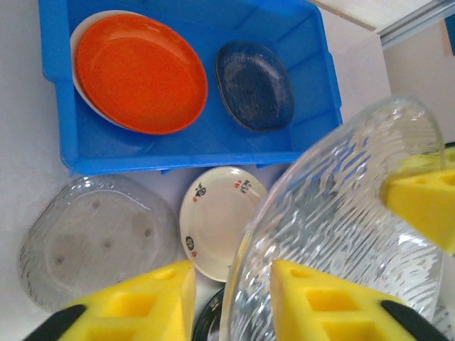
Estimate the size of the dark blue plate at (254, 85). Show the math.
Physical size ≈ 14.3 cm
Edges: (241, 40), (267, 131)
Apparent size = sqrt((267 - 241)^2 + (131 - 40)^2) = 95 px
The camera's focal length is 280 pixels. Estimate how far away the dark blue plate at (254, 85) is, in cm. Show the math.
Distance = focal length * physical size / apparent size = 280 * 14.3 / 95 = 42.1 cm
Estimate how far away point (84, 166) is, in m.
0.214
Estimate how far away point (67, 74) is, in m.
0.218
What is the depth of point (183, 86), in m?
0.360
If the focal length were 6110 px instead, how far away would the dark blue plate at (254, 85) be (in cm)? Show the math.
Distance = focal length * physical size / apparent size = 6110 * 14.3 / 95 = 919.7 cm
